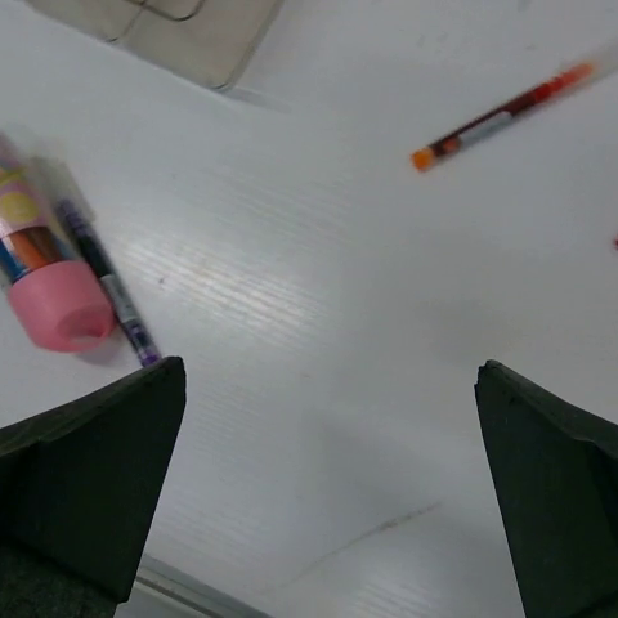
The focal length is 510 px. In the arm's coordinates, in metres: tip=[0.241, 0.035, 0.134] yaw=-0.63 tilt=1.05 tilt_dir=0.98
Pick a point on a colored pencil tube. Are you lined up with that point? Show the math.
Colored pencil tube: at (22, 245)
Going straight down, the gripper lands at: (356, 381)
Gap right in the image ≈ -0.166 m
Gap up in the image ≈ 0.066 m
Image right, in the arm's axes = (cos(yaw), sin(yaw)) = (cos(-0.63), sin(-0.63)) = (0.808, -0.589)
Image up, in the arm's axes = (-sin(yaw), cos(yaw)) = (0.589, 0.808)
Move = gap right * image right + gap up * image up = -0.166 * (0.808, -0.589) + 0.066 * (0.589, 0.808) = (-0.095, 0.151) m
Goal = tip + move = (0.241, 0.035) + (-0.095, 0.151) = (0.146, 0.186) m
Length of the move = sqrt((-0.095)^2 + 0.151^2) = 0.178 m
Lined up (within 0.02 m)? 0.178 >= 0.02, so no
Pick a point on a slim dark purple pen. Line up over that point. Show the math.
Slim dark purple pen: at (106, 277)
Going straight down, the gripper lands at: (356, 381)
Gap right in the image ≈ -0.139 m
Gap up in the image ≈ 0.057 m
Image right, in the arm's axes = (cos(yaw), sin(yaw)) = (cos(-0.63), sin(-0.63)) = (0.808, -0.589)
Image up, in the arm's axes = (-sin(yaw), cos(yaw)) = (0.589, 0.808)
Move = gap right * image right + gap up * image up = -0.139 * (0.808, -0.589) + 0.057 * (0.589, 0.808) = (-0.079, 0.128) m
Goal = tip + move = (0.241, 0.035) + (-0.079, 0.128) = (0.162, 0.163) m
Length of the move = sqrt((-0.079)^2 + 0.128^2) = 0.150 m
Already lined up (within 0.02 m)? 0.150 >= 0.02, so no
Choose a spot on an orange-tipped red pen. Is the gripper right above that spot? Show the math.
Orange-tipped red pen: at (518, 110)
Going straight down, the gripper lands at: (356, 381)
Gap right in the image ≈ 0.090 m
Gap up in the image ≈ 0.148 m
Image right, in the arm's axes = (cos(yaw), sin(yaw)) = (cos(-0.63), sin(-0.63)) = (0.808, -0.589)
Image up, in the arm's axes = (-sin(yaw), cos(yaw)) = (0.589, 0.808)
Move = gap right * image right + gap up * image up = 0.090 * (0.808, -0.589) + 0.148 * (0.589, 0.808) = (0.160, 0.067) m
Goal = tip + move = (0.241, 0.035) + (0.160, 0.067) = (0.401, 0.102) m
Length of the move = sqrt(0.160^2 + 0.067^2) = 0.173 m
Lined up (within 0.02 m)? 0.173 >= 0.02, so no
